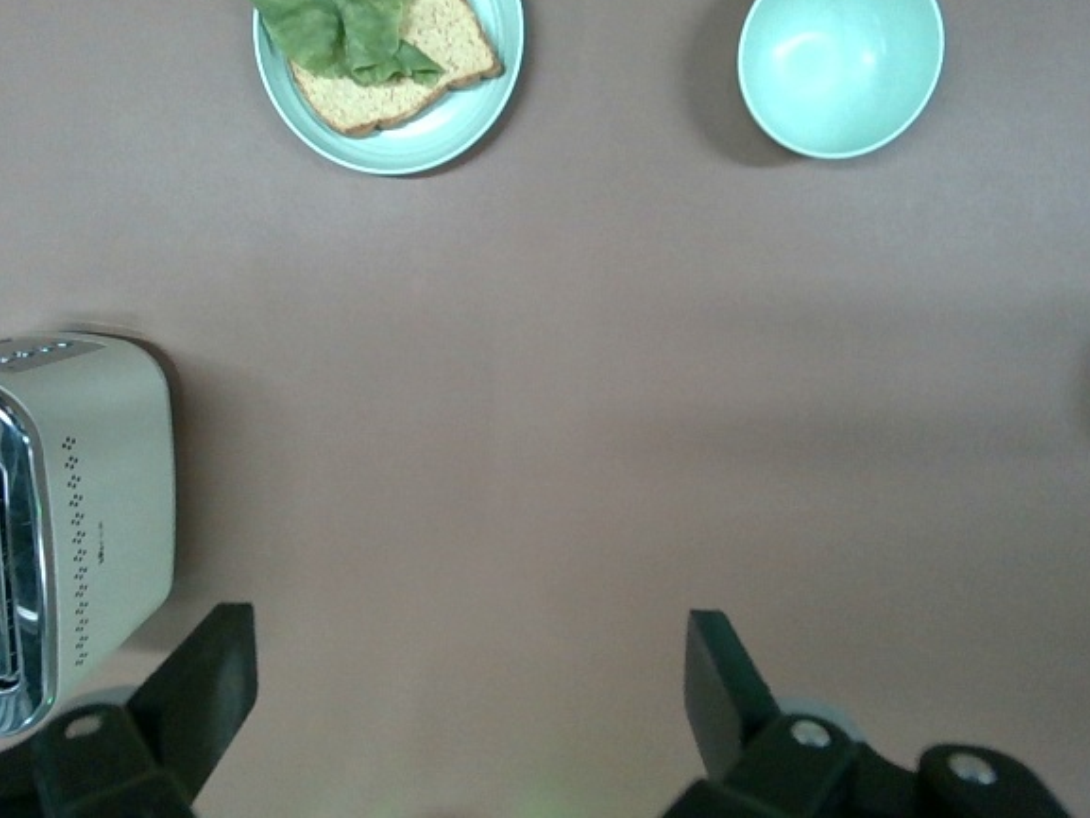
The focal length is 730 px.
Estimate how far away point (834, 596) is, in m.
0.617
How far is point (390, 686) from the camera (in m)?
0.661
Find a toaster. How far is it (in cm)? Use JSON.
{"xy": [40, 435], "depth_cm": 45.1}
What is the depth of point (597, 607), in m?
0.632
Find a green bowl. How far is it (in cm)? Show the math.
Location: (841, 44)
Endpoints: (739, 51), (943, 51)
Size in pixels = 943 - 739 = 204 px
Real size ~ 13.2 cm
Depth = focal length * real size / size in pixels = 730 * 13.2 / 204 = 47.2 cm
